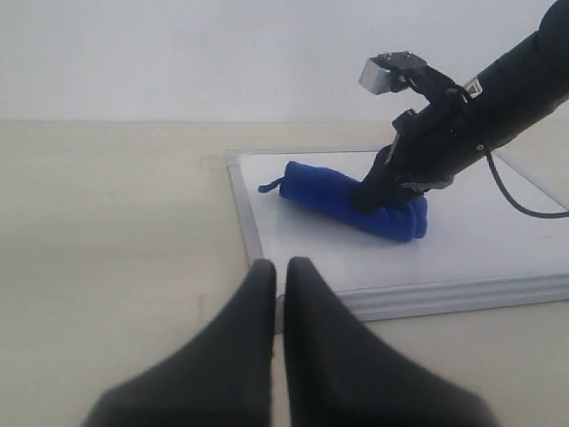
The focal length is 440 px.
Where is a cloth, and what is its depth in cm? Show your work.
Pixel: (347, 199)
Opposite edges: (339, 220), (351, 178)
Apparent size = sqrt((351 - 339)^2 + (220 - 178)^2) = 44 px
Real size: about 4.6 cm
Depth = focal length * real size / apparent size = 440 * 4.6 / 44 = 46.0 cm
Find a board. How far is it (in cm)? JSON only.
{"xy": [471, 250], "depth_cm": 43.7}
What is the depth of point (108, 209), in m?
0.468
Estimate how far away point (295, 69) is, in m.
0.664
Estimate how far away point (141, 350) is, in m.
0.327
